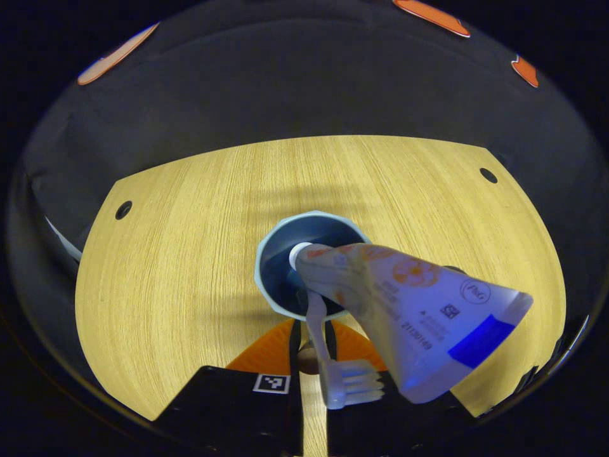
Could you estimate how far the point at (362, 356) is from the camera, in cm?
About 8 cm from the camera.
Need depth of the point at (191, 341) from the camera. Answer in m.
Its depth is about 0.22 m.
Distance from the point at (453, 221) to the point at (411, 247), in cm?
roughly 12 cm
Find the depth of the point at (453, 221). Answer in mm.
300 mm from the camera.
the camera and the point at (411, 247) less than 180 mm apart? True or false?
false
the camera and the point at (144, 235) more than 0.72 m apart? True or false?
false
